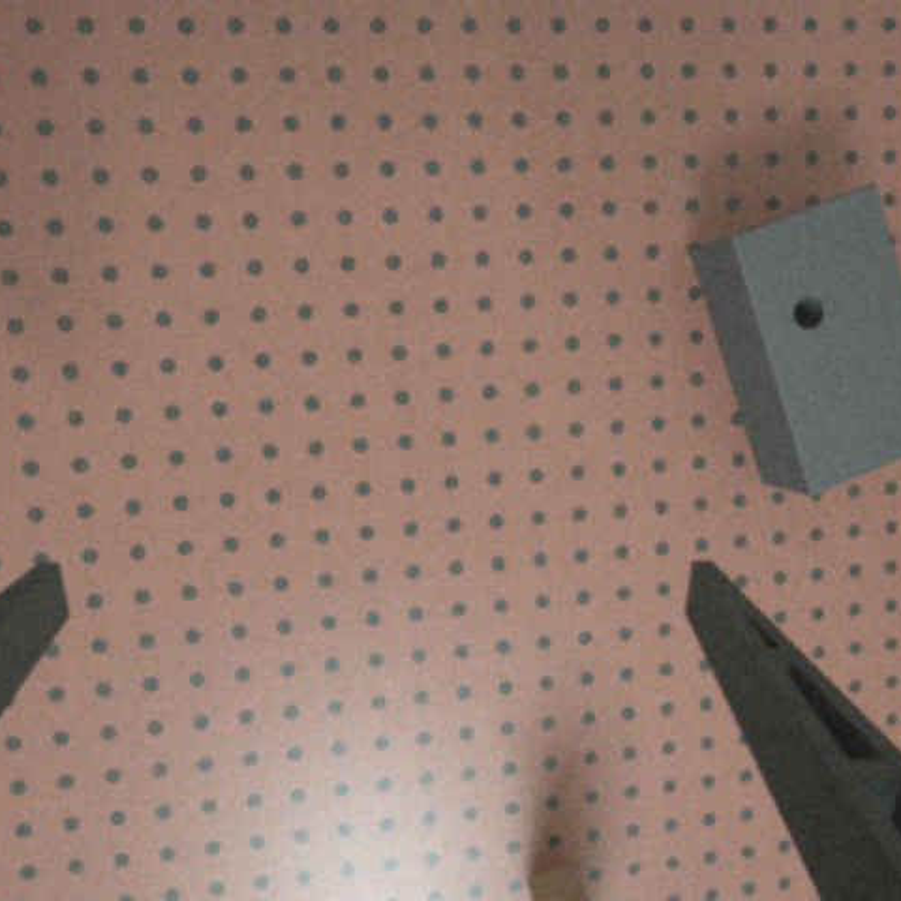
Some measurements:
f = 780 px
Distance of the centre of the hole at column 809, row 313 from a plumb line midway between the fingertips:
0.11m
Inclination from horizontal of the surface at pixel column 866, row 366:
0 deg
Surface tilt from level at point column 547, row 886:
90 deg
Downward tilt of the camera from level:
80 deg
